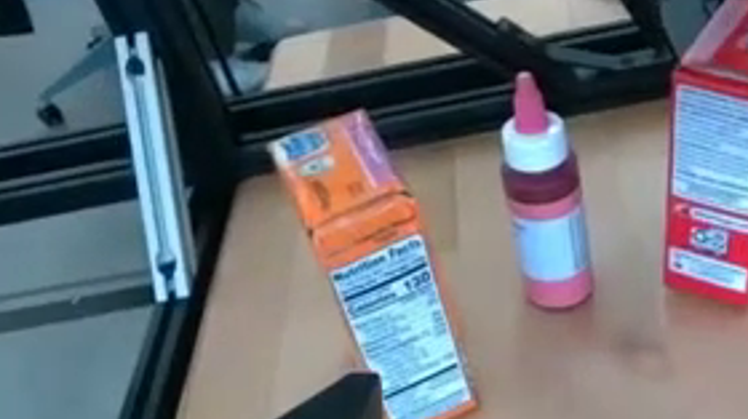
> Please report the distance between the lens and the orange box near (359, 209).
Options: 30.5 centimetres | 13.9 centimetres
30.5 centimetres
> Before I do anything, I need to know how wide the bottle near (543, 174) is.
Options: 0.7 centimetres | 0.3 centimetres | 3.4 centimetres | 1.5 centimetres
3.4 centimetres
